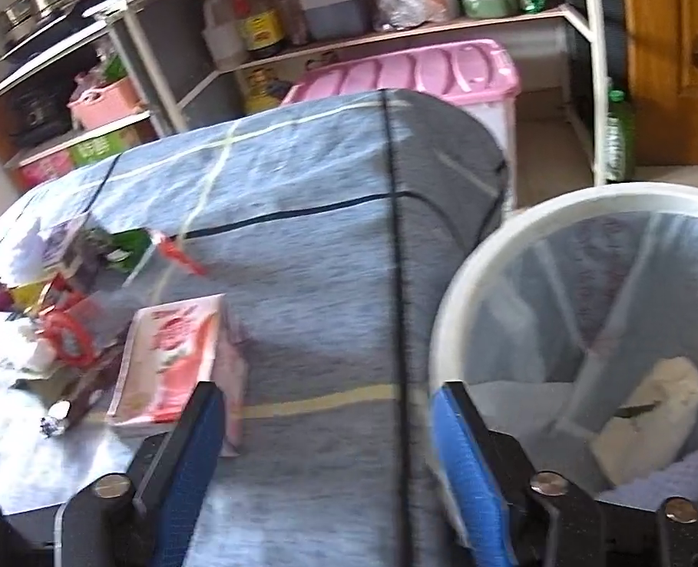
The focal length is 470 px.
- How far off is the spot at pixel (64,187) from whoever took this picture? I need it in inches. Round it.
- 21 inches.
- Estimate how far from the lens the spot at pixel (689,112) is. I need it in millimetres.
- 906 millimetres.
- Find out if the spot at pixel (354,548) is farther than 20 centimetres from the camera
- No.
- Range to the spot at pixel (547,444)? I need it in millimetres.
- 301 millimetres.
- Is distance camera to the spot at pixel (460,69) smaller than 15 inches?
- No.
